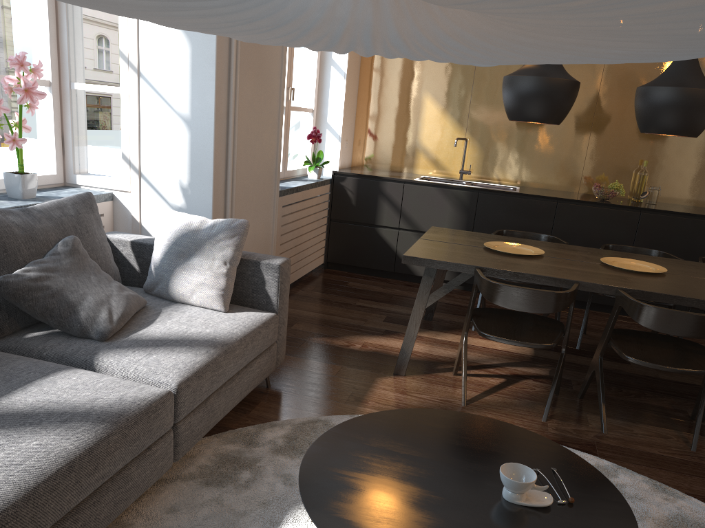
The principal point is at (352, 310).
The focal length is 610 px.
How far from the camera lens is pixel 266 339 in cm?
284

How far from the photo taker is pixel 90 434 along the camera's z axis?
5.73ft

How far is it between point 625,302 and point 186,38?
2.55 meters

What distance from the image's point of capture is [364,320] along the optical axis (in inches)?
168

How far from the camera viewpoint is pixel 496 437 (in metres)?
1.83

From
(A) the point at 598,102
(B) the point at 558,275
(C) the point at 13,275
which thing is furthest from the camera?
(A) the point at 598,102

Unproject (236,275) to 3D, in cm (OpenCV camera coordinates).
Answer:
(-57, -17, 298)

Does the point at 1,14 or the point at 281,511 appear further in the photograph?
the point at 1,14

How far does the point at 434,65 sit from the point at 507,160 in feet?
3.57

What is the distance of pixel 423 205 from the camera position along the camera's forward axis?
17.0 feet

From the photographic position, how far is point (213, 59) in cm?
313

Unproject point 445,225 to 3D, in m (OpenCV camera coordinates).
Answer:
(0.79, -0.71, 5.18)

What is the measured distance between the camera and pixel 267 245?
166 inches

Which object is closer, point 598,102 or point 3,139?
point 598,102

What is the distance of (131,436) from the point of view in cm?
186

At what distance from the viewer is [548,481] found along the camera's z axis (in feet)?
5.23

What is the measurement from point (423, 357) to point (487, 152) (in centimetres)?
270

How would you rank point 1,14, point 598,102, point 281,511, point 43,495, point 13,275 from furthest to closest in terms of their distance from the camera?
1. point 1,14
2. point 598,102
3. point 13,275
4. point 281,511
5. point 43,495

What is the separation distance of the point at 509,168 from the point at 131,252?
12.2 ft

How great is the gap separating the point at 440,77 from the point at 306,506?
493cm

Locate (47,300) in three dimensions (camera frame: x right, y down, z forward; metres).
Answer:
(-1.17, -0.04, 2.33)

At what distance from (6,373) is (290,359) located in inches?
65.9

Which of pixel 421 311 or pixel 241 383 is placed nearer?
pixel 241 383
